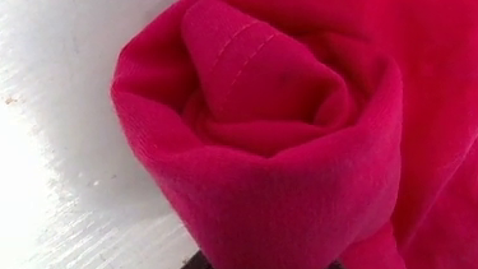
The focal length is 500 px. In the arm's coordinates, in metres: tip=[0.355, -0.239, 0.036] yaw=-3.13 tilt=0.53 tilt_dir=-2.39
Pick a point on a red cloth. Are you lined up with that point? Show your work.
Red cloth: at (311, 106)
Where the gripper would land: (271, 248)
Error right in the picture ≈ 0.010 m
Error up in the picture ≈ 0.046 m
Picture right, in the arm's axes = (cos(yaw), sin(yaw)) = (cos(-3.13), sin(-3.13)) = (-1.000, -0.012)
Picture up, in the arm's axes = (-sin(yaw), cos(yaw)) = (0.012, -1.000)
Move = error right × picture right + error up × picture up = 0.010 × (-1.000, -0.012) + 0.046 × (0.012, -1.000) = (-0.009, -0.046) m
Target = tip + move = (0.355, -0.239) + (-0.009, -0.046) = (0.346, -0.285) m
Length of the move = √((-0.009)² + (-0.046)²) = 0.047 m
Lined up (within 0.02 m)? 0.047 ≥ 0.02, so no
